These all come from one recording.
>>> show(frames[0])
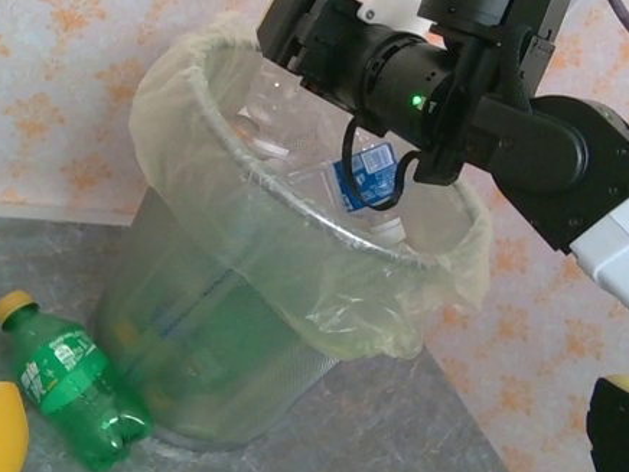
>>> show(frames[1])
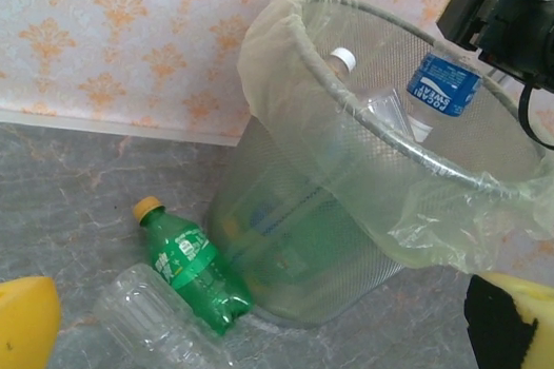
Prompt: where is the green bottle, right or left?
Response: left

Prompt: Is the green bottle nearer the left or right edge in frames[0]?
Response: left

